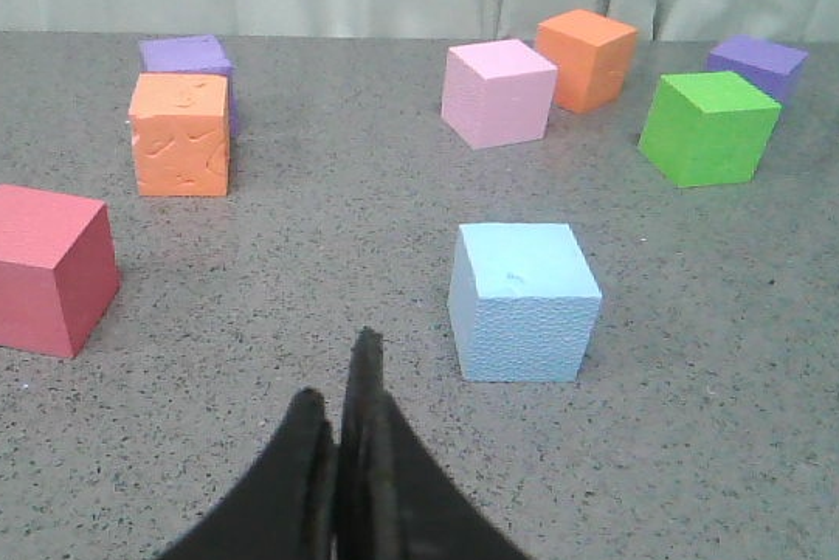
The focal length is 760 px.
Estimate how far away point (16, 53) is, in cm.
68.8
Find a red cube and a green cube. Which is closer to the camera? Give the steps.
Red cube: at (28, 261), depth ≈ 36.1 cm
Green cube: at (711, 121), depth ≈ 52.3 cm
Compare the depths: 36.1 < 52.3
Closer: red cube
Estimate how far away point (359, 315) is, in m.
0.43
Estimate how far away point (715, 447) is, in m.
0.37
